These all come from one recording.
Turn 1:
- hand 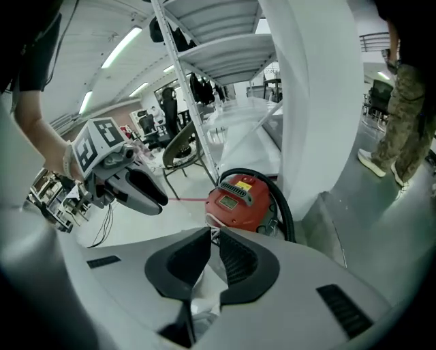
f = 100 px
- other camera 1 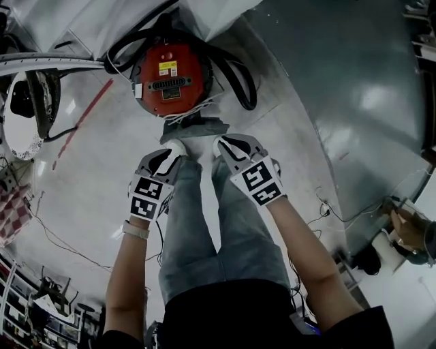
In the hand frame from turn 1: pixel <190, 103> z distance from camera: 46.5 cm
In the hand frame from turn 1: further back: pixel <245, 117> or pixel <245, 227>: Pixel <245, 117>
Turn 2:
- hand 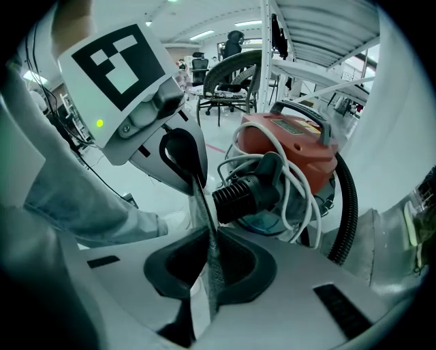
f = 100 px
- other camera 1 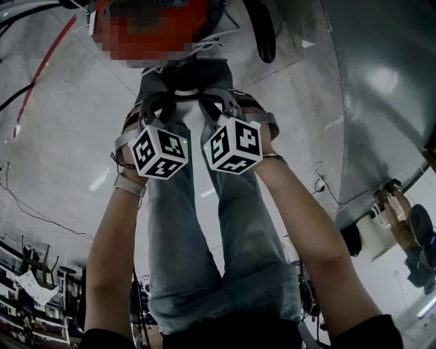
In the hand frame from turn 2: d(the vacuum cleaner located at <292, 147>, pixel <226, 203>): 12.0 cm
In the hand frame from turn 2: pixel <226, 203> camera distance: 13.5 cm
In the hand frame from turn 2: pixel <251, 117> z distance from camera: 19.4 cm
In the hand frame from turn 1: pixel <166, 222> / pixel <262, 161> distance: 103.1 cm
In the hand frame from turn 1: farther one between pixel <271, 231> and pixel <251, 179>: Pixel <251, 179>
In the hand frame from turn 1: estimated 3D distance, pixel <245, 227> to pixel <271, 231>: 10.5 cm
